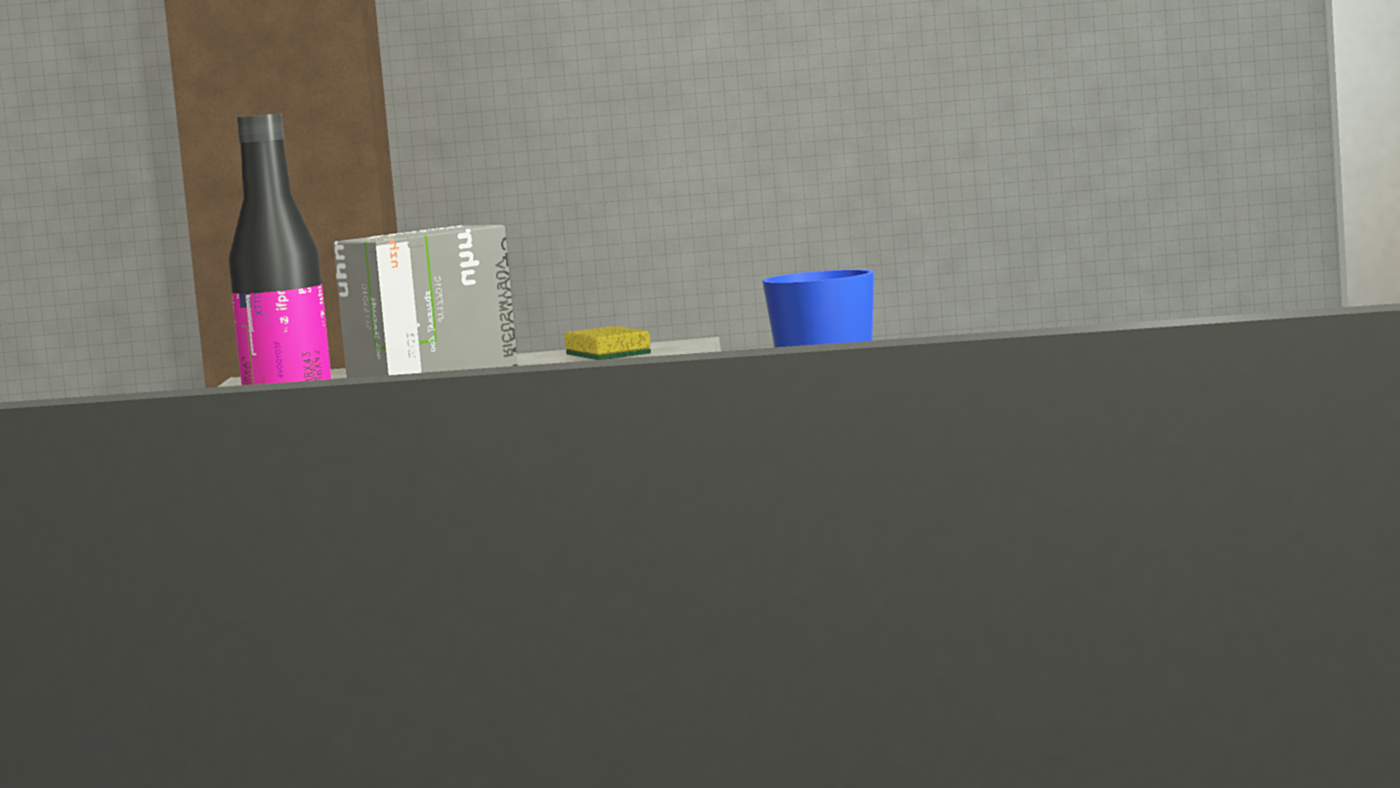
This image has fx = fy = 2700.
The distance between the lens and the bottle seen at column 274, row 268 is 1.78 m.
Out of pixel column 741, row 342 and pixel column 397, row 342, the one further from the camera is pixel column 741, row 342.
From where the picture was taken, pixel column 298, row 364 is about 1.79 m away.
